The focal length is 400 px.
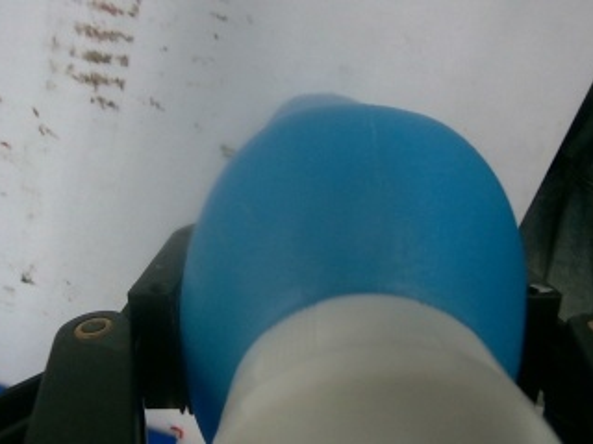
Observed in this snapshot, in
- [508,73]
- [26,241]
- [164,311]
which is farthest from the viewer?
[26,241]

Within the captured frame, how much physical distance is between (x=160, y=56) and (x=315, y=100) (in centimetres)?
8.1

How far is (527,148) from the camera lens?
21.1cm

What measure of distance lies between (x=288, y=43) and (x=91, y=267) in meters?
0.165

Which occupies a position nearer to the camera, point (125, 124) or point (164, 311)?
point (164, 311)

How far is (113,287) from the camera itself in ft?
0.765

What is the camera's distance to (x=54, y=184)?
8.51 inches

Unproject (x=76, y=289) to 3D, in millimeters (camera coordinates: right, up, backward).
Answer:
(-130, -40, -234)

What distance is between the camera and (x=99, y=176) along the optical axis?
215 mm

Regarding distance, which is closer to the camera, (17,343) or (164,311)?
(164,311)

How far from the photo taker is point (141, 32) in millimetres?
195

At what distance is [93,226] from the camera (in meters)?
0.223

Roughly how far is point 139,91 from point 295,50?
0.082m

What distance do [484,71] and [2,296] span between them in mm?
298

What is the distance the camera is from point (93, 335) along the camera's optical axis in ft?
0.220

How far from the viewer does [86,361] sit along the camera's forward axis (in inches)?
2.40

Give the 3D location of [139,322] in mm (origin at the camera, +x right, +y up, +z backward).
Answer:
(-30, -19, -76)

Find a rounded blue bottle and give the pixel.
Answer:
[354, 230]
